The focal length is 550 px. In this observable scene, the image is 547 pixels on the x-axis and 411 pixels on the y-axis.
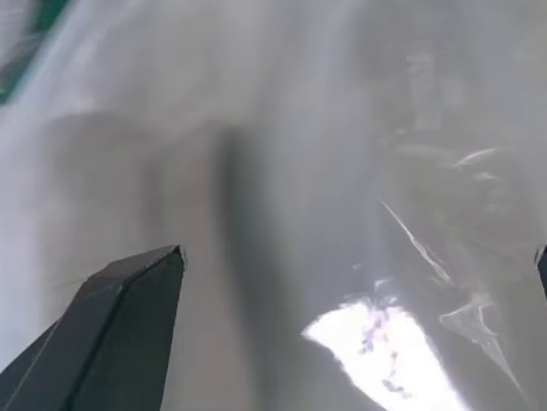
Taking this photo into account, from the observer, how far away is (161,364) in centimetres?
9.1

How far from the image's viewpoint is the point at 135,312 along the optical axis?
0.078 m

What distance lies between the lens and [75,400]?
0.202 feet

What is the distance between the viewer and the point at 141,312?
8.1cm

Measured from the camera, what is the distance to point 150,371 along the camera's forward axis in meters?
0.084

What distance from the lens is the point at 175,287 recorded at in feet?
0.329

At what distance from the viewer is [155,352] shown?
8.7cm

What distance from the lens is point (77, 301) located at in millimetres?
76

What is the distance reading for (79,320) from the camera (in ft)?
0.235
